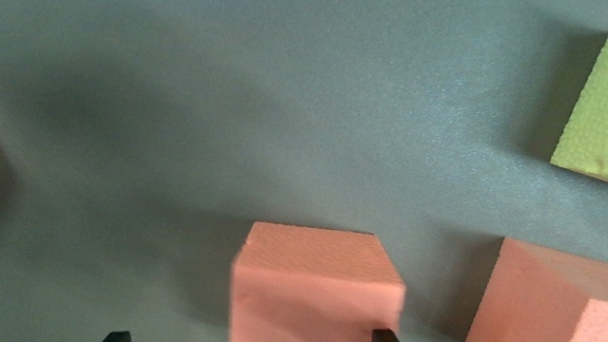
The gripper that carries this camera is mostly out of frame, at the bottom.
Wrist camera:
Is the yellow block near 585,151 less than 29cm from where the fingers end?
yes
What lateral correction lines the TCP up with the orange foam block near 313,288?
right by 2.2cm
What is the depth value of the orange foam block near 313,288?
approx. 13.7cm
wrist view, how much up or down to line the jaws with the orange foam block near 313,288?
up by 2.9cm
